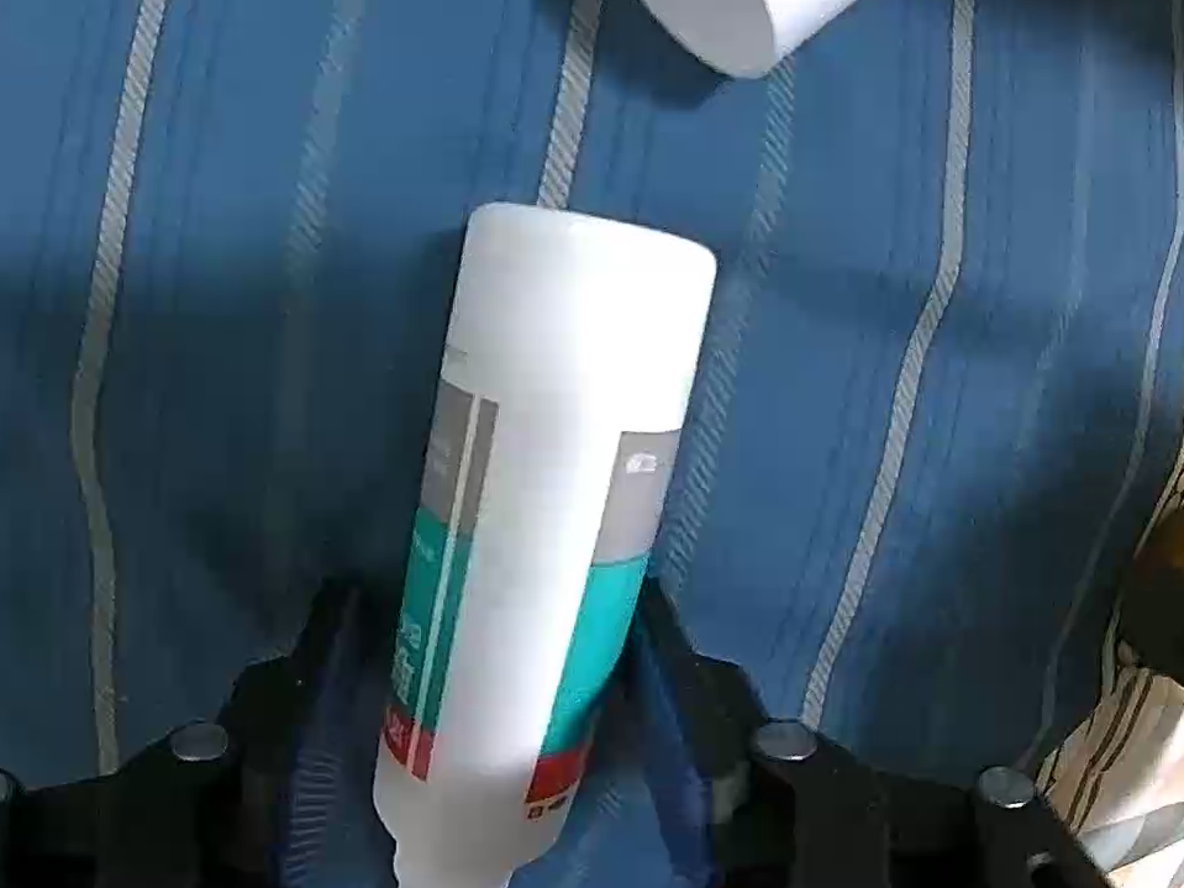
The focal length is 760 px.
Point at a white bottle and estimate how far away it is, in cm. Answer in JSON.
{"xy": [574, 331], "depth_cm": 8.4}
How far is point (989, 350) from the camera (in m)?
0.106
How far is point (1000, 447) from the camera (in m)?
0.111
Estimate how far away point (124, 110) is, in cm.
9.2
